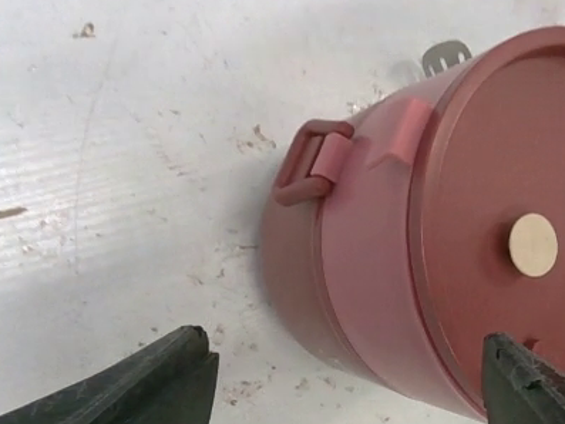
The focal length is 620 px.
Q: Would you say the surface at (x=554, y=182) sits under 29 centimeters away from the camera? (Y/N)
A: Y
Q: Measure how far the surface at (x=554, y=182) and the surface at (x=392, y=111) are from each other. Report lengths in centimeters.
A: approximately 6.2 centimeters
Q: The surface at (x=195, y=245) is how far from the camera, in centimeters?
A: approximately 32.5 centimeters
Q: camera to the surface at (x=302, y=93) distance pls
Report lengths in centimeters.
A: approximately 35.3 centimeters
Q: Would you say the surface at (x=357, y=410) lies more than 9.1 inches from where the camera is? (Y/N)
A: Y
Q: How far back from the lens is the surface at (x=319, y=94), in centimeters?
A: approximately 35.7 centimeters
